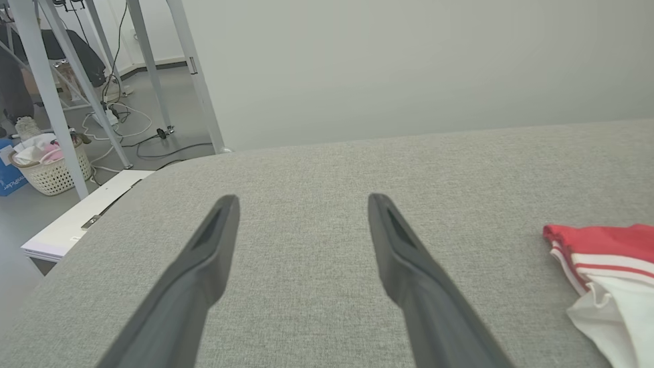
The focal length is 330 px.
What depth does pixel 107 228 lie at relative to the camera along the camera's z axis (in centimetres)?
36.1

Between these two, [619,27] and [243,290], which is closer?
[243,290]

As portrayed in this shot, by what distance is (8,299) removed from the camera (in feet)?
2.685

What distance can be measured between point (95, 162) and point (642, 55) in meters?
1.764

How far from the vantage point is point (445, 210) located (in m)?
0.304

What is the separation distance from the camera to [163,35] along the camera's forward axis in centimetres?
248.1

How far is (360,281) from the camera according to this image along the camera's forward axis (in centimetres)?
24.9

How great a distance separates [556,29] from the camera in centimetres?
56.6

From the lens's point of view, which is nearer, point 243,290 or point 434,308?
point 434,308

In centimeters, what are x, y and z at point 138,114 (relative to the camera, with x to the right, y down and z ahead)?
(-117.0, -43.8, 189.7)

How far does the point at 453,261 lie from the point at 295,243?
0.416ft

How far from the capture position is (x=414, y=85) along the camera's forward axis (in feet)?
2.093

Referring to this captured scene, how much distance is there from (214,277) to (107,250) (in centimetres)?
32.1

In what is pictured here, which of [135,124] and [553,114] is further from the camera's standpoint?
[135,124]

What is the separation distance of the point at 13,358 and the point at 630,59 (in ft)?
2.991

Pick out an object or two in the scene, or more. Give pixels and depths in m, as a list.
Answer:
- basket (53,167): 1.120 m

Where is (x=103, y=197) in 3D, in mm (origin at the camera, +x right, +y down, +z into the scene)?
(-579, 35, 783)

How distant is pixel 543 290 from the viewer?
0.753ft
